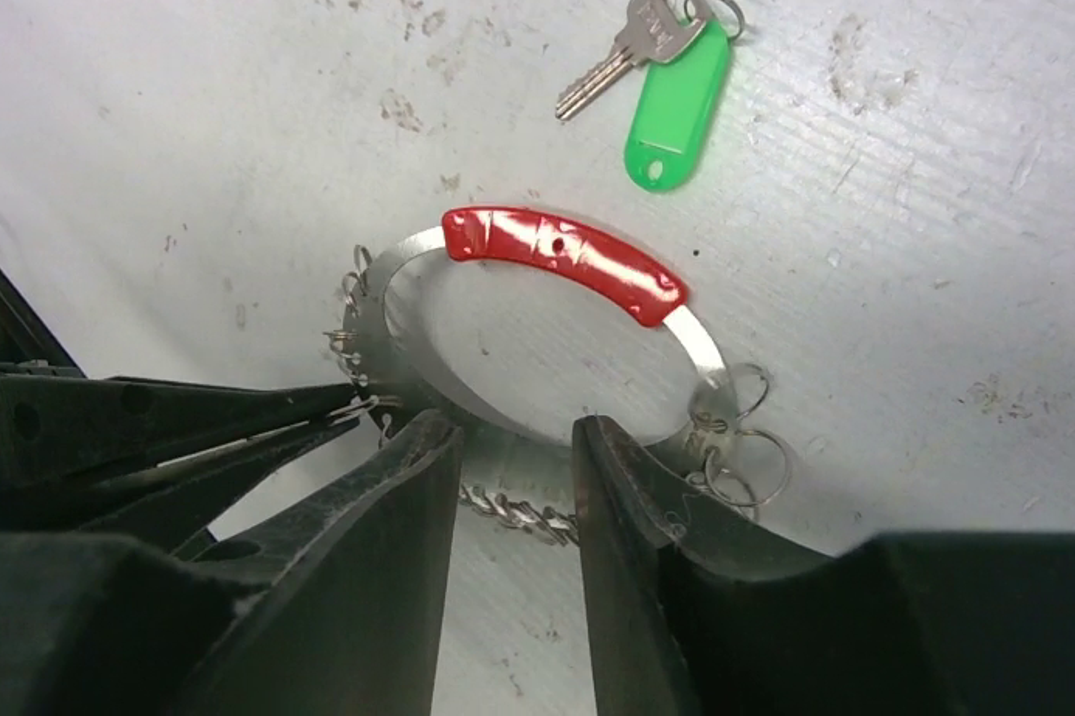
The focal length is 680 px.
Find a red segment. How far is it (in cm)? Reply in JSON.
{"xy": [506, 234], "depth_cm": 21.7}
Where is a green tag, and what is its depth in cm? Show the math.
Position in the image: (680, 92)
Edge pixels: (648, 190), (698, 35)
Size in the image = sqrt((698 - 648)^2 + (190 - 35)^2) = 163 px
Physical size: about 4.4 cm
Distance from the camera = focal length * physical size / size in the image = 680 * 4.4 / 163 = 18.4 cm
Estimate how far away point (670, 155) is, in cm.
19.1
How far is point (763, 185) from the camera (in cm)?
18.3
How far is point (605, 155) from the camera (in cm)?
20.5
